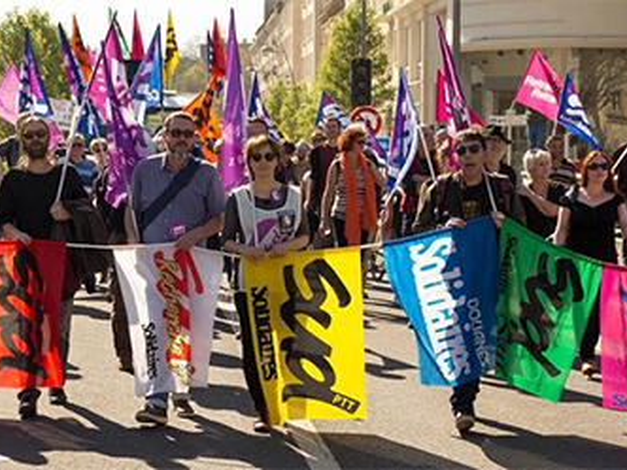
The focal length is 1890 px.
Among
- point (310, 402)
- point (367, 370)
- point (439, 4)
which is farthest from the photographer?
point (439, 4)

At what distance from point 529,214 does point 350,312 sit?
300 cm

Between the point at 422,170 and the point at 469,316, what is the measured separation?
798 centimetres

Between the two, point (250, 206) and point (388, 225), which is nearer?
point (250, 206)

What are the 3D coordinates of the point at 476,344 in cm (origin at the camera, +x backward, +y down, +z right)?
(-912, 52, 77)

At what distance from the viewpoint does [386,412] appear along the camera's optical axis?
9.98 meters

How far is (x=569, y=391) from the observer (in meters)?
11.0

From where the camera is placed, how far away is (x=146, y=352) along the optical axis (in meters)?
9.37

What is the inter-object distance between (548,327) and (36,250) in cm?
258

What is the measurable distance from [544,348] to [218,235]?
235cm

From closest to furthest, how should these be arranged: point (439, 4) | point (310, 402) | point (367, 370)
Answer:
point (310, 402), point (367, 370), point (439, 4)

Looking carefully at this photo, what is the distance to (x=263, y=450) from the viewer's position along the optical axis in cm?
864

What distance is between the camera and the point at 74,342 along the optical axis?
43.4ft

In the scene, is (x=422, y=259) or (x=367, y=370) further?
(x=367, y=370)

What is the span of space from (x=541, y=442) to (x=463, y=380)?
1.50 ft

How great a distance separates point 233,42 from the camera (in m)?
13.1

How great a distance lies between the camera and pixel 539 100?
19454mm

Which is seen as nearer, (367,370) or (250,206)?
(250,206)

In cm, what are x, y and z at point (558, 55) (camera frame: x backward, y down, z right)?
(-5511, -513, 695)

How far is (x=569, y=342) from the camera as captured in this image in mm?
9098

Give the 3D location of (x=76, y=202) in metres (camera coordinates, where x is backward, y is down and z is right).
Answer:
(-9.92, -0.17, -1.25)

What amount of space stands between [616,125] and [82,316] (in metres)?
41.0

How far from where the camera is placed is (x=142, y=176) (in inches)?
398
